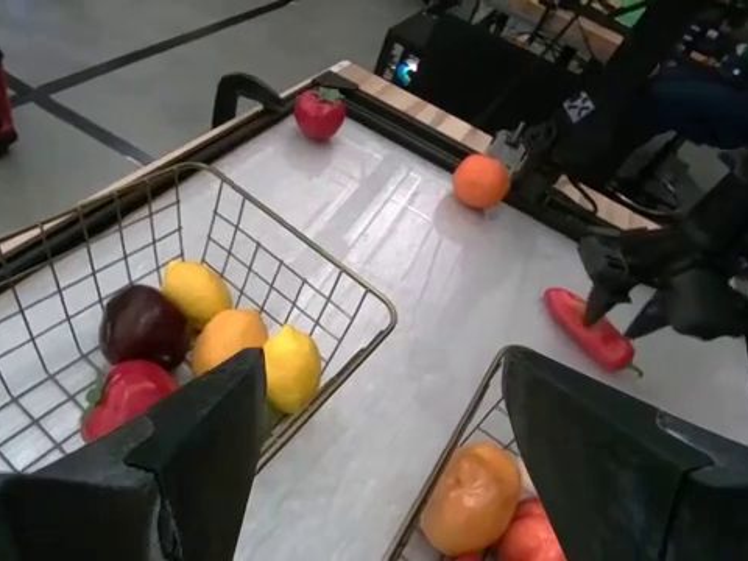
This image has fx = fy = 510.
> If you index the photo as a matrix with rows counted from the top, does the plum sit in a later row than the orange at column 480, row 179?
yes
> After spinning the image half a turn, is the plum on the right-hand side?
yes
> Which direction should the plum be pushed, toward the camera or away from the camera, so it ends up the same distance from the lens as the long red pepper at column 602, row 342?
away from the camera
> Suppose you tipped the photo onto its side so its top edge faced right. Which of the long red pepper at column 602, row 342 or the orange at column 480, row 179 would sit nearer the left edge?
the long red pepper
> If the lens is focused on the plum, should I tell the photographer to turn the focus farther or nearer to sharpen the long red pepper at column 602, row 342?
farther
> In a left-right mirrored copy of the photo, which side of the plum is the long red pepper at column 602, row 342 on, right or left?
left
